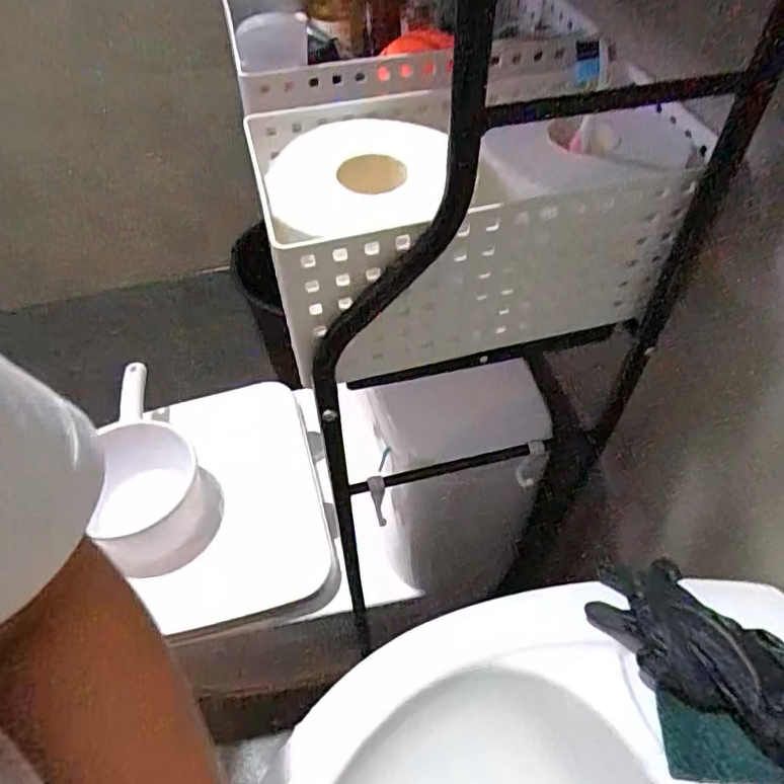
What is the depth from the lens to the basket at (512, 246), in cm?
43.4
